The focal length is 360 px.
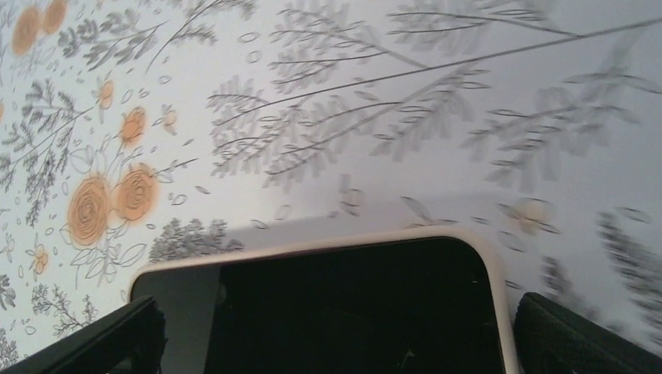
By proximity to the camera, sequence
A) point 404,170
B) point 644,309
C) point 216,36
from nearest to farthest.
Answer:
point 644,309 → point 404,170 → point 216,36

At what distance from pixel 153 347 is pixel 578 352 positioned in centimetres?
9.8

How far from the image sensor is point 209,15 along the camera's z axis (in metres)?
0.178

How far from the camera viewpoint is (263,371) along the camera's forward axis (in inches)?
4.87

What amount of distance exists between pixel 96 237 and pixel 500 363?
20.0cm

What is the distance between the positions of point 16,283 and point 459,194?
0.270 metres

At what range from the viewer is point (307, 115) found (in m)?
0.140

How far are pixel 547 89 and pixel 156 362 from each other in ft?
0.435

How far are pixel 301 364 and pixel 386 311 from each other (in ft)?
0.118

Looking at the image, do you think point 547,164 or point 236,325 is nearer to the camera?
point 547,164

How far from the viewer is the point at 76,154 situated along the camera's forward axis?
8.44 inches

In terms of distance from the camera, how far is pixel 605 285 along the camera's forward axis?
0.089 m

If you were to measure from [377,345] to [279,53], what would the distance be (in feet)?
0.392

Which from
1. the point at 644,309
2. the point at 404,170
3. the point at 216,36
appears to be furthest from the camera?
the point at 216,36

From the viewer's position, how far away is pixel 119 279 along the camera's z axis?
17.8 cm

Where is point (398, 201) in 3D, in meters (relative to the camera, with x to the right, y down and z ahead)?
(0.022, 0.005, 0.118)

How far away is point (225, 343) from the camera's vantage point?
0.133m

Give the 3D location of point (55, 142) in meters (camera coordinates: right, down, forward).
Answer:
(-0.176, -0.029, 0.228)

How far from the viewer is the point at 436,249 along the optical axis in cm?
10.3

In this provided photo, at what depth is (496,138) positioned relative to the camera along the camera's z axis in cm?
10.7

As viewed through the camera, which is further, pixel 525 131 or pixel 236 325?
pixel 236 325

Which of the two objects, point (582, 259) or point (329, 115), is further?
point (329, 115)

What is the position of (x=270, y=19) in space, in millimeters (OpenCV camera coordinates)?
(-26, -74, 158)
